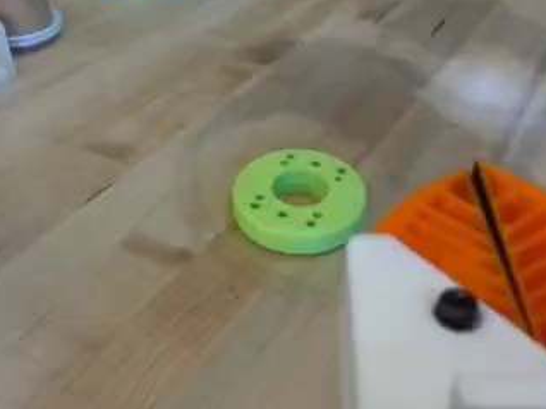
the lime-green disc breadth	8.5 cm
